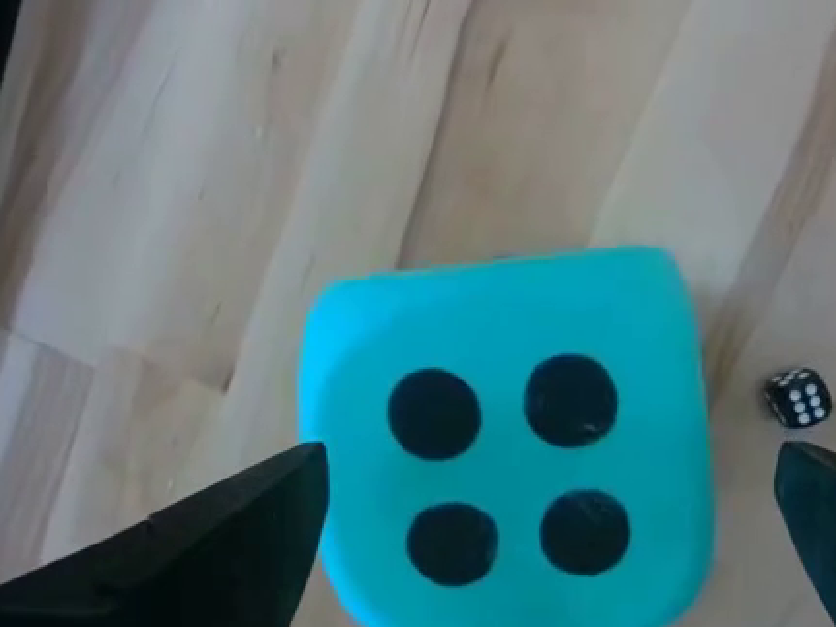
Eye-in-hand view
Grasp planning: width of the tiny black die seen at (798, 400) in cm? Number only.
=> 1.6
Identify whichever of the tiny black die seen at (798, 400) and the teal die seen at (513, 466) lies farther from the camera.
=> tiny black die
